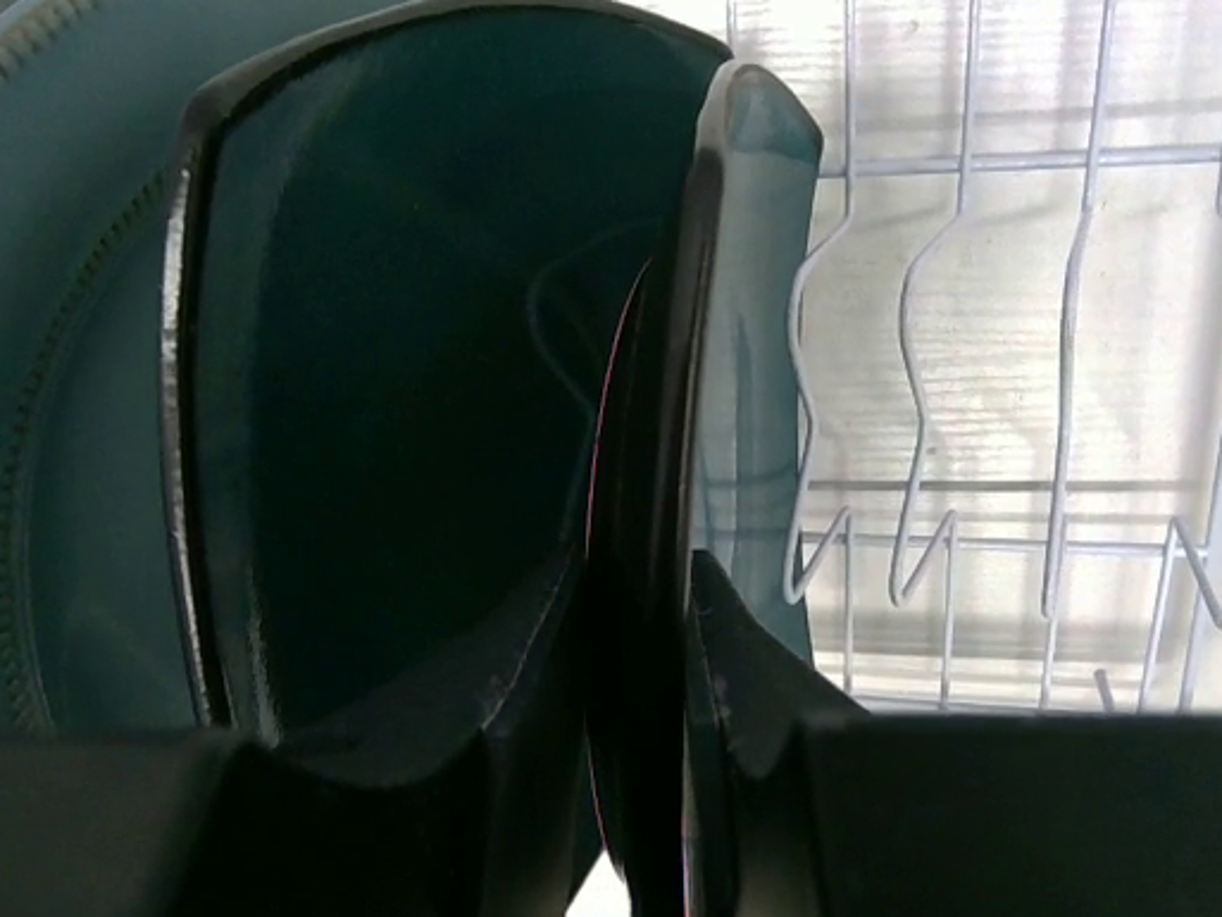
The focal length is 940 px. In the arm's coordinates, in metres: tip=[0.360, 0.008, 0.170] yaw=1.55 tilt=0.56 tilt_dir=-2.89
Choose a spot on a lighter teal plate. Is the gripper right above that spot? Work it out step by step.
Lighter teal plate: pixel (46, 348)
Spot straight below the gripper: (634, 563)
Gap right in the picture ~ -0.074 m
Gap up in the picture ~ 0.038 m
Picture right, in the arm's axes = (cos(yaw), sin(yaw)) = (cos(1.55), sin(1.55)) = (0.021, 1.000)
Picture up, in the arm's axes = (-sin(yaw), cos(yaw)) = (-1.000, 0.021)
Move = gap right * picture right + gap up * picture up = -0.074 * (0.021, 1.000) + 0.038 * (-1.000, 0.021) = (-0.040, -0.073) m
Target = tip + move = (0.360, 0.008) + (-0.040, -0.073) = (0.320, -0.065) m
Distance to move = sqrt((-0.040)**2 + (-0.073)**2) = 0.083 m
Lined up (within 0.02 m)? 0.083 >= 0.02, so no
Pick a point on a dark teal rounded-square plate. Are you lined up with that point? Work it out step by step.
Dark teal rounded-square plate: pixel (394, 348)
Spot straight below the gripper: (634, 563)
Gap right in the picture ~ -0.038 m
Gap up in the picture ~ 0.033 m
Picture right, in the arm's axes = (cos(yaw), sin(yaw)) = (cos(1.55), sin(1.55)) = (0.021, 1.000)
Picture up, in the arm's axes = (-sin(yaw), cos(yaw)) = (-1.000, 0.021)
Move = gap right * picture right + gap up * picture up = -0.038 * (0.021, 1.000) + 0.033 * (-1.000, 0.021) = (-0.034, -0.037) m
Target = tip + move = (0.360, 0.008) + (-0.034, -0.037) = (0.326, -0.029) m
Distance to move = sqrt((-0.034)**2 + (-0.037)**2) = 0.050 m
Lined up (within 0.02 m)? 0.050 >= 0.02, so no
